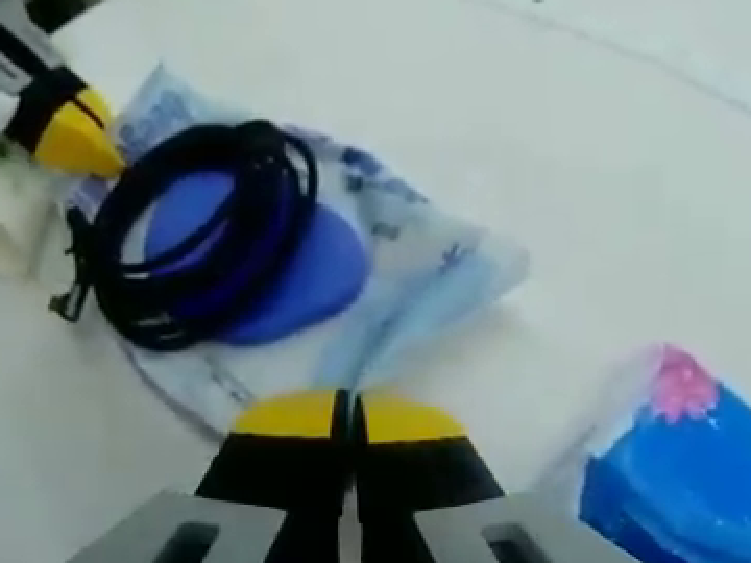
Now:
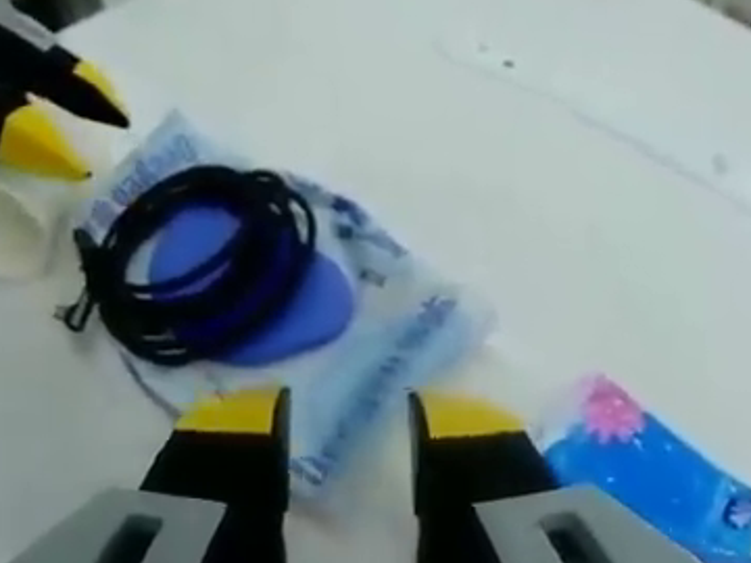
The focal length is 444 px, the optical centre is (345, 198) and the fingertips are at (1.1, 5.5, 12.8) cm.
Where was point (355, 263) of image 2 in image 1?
[367, 217]
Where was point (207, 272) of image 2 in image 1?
[199, 241]
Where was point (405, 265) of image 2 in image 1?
[421, 212]
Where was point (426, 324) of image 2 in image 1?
[447, 277]
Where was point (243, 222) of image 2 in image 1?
[236, 181]
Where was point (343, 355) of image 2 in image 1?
[356, 322]
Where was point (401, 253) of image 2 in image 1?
[417, 200]
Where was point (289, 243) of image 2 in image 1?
[289, 200]
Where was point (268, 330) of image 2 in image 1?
[269, 301]
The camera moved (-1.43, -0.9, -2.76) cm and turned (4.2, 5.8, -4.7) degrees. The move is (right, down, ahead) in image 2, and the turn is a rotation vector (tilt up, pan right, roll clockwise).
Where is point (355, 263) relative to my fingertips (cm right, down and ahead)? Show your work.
In image 1: (367, 217)
Lens distortion: small
Without the rotation = (367, 217) rotated by (-4.2, -5.8, 4.7) degrees = (319, 250)
Parallax in x = 319 - 355 = -36 px
Pixels from centre = 319 - 345 = -26 px
Depth = (focal length · move right - pixels from centre · move ahead) / parallax = (444 · (-1.43) - (-26) · (-2.76)) / (-36) = (-634.92 - 71.76) / (-36) = -706.68 / (-36) = 19.6 cm
Right of the camera = (x - centre x) · depth / focal length = (355 - 345) · 19.6 / 444 = 0.4 cm
Down from the camera = (y - centre y) · depth / focal length = (263 - 198) · 19.6 / 444 = 2.9 cm
Offset = (right, down, depth) - fingertips = (0.4, 2.9, 19.6) - (1.1, 5.5, 12.8) = (-0.7, -2.6, 6.8) cm
If I closed now, would that point be between the fingertips? no
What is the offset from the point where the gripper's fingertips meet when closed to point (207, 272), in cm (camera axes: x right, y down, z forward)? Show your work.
In image 1: (199, 241)
Lens distortion: small
Without the rotation = (199, 241) rotated by (-4.2, -5.8, 4.7) degrees = (141, 262)
Parallax in x = 141 - 207 = -66 px
Pixels from centre = 141 - 345 = -204 px
Depth = (focal length · move right - pixels from centre · move ahead) / parallax = (444 · (-1.43) - (-204) · (-2.76)) / (-66) = (-634.92 - 563.04) / (-66) = -1197.96 / (-66) = 18.2 cm
Right of the camera ≈ -5.9 cm
Down from the camera ≈ 3.2 cm
Offset = (right, down, depth) - fingertips = (-5.9, 3.2, 18.2) - (1.1, 5.5, 12.8) = (-7.0, -2.3, 5.4) cm
If I closed now, would that point be between the fingertips? no
